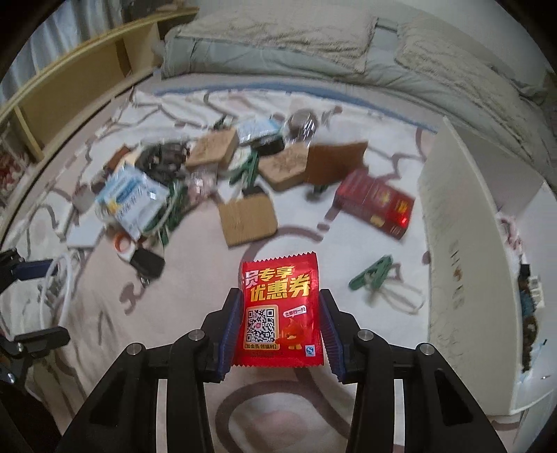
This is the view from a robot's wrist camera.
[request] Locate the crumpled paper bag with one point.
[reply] There isn't a crumpled paper bag in this view.
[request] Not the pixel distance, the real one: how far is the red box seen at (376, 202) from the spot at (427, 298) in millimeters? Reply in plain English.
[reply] Going straight from the red box seen at (376, 202) to the spot at (427, 298) covers 117 mm.
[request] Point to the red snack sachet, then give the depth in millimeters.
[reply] (279, 314), 109 mm
